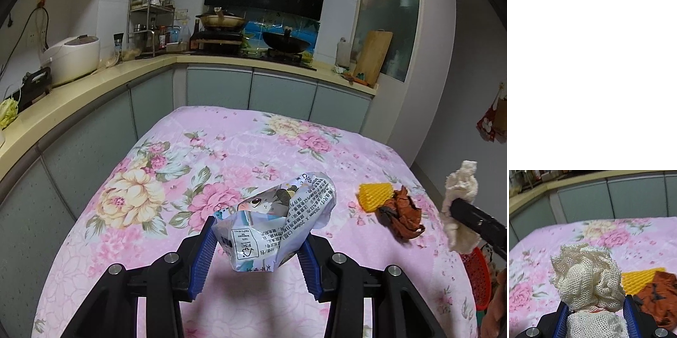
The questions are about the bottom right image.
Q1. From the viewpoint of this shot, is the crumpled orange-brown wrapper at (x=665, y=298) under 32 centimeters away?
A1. yes

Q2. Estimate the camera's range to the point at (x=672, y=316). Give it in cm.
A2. 19

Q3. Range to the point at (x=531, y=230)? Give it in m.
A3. 0.99

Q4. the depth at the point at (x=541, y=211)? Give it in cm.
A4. 110

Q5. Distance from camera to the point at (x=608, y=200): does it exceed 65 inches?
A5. no

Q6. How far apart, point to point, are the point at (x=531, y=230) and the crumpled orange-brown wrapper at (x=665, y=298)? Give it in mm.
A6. 949

